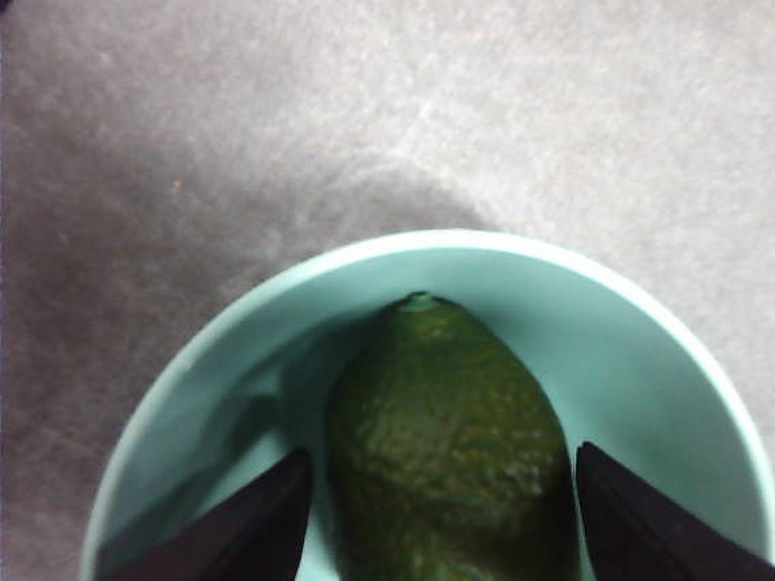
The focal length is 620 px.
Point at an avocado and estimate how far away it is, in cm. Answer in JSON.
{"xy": [450, 479], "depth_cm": 9.8}
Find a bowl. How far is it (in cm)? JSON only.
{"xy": [206, 397], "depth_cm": 11.1}
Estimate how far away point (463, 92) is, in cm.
16.8
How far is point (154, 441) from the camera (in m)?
0.10
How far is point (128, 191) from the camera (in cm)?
15.3
